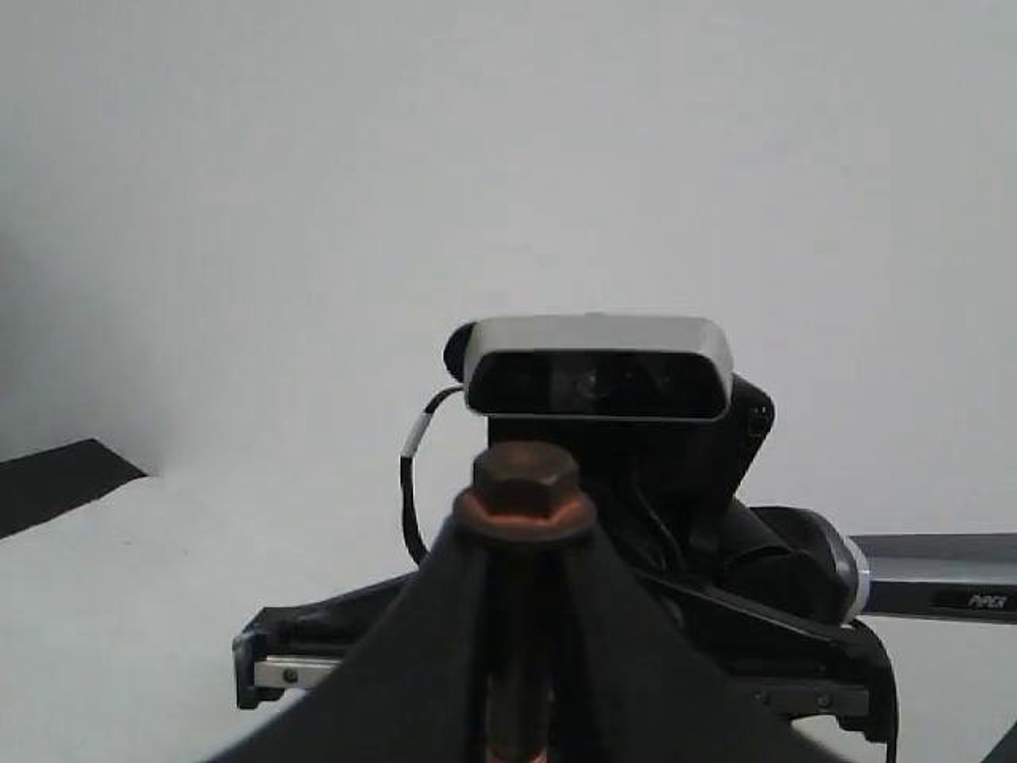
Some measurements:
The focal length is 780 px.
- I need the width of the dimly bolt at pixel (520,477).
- I'd put it at 14 millimeters.
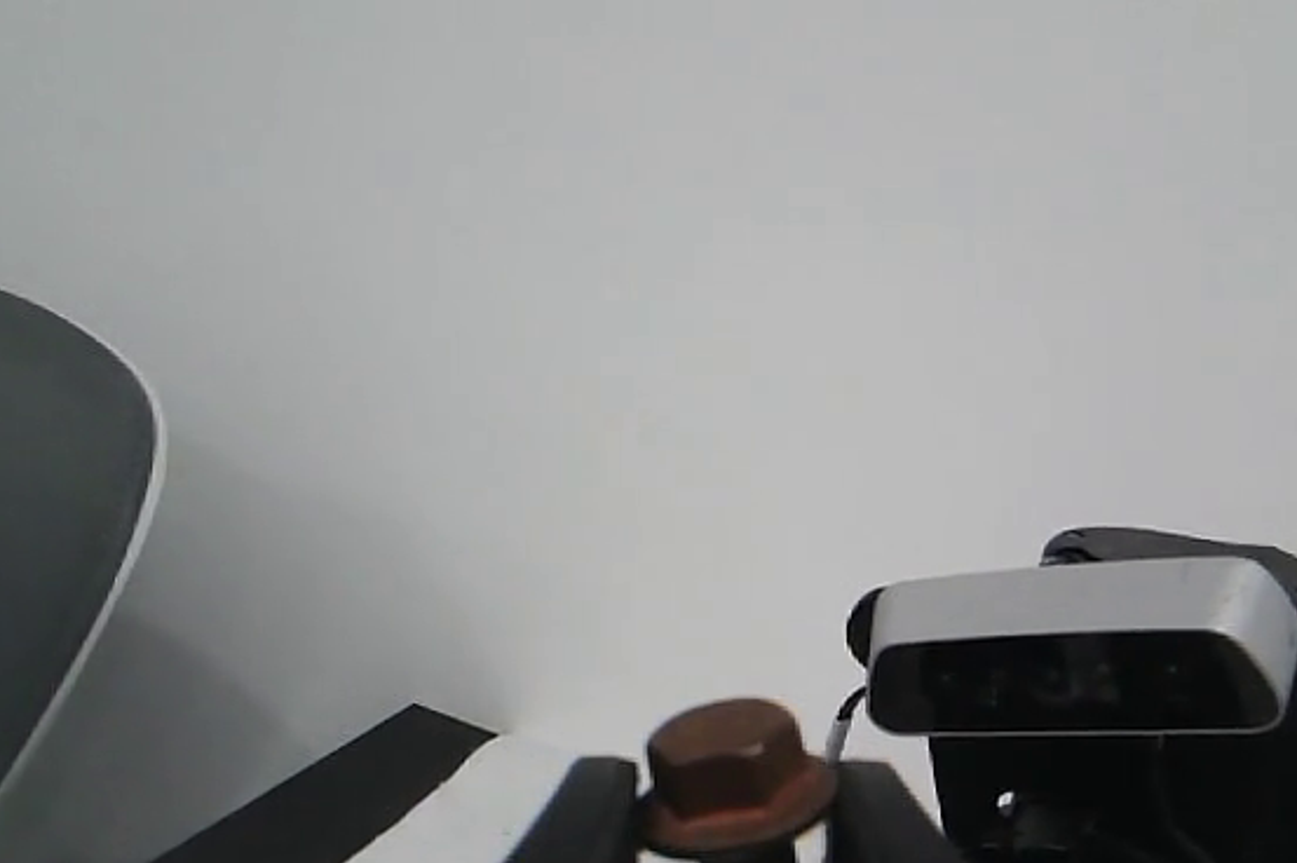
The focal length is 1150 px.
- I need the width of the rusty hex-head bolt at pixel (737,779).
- I'd put it at 16 millimeters.
